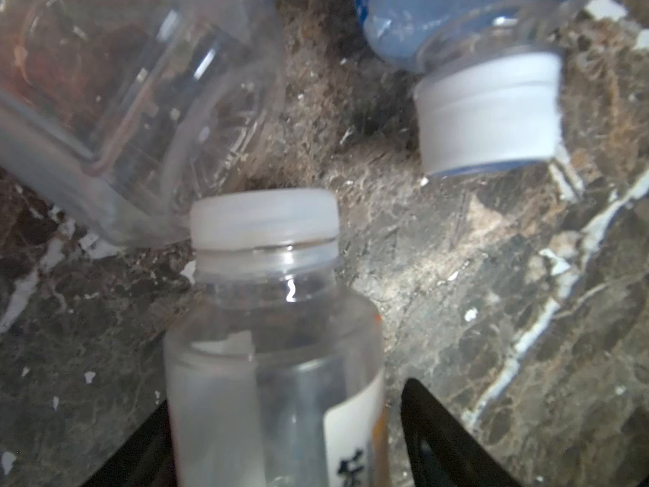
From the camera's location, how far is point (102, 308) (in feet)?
0.331

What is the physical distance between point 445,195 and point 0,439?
7.66 inches

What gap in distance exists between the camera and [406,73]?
10.8cm

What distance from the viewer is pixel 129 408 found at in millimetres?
105

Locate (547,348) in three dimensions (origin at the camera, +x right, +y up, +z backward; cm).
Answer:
(8.9, -3.9, -12.5)

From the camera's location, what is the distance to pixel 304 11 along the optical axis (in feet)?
0.334

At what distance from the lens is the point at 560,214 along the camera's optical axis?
4.76 inches

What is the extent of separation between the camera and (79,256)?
0.322 ft

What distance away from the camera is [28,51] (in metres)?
0.090

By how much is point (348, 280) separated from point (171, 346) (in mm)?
67

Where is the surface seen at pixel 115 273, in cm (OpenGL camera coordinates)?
(-8.0, -1.1, -10.0)

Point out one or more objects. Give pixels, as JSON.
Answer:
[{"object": "white-capped bottle", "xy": [272, 339]}]

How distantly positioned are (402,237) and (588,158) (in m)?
0.079

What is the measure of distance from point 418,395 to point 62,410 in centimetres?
13.1

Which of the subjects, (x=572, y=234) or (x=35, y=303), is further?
(x=572, y=234)

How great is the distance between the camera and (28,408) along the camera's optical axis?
100 mm
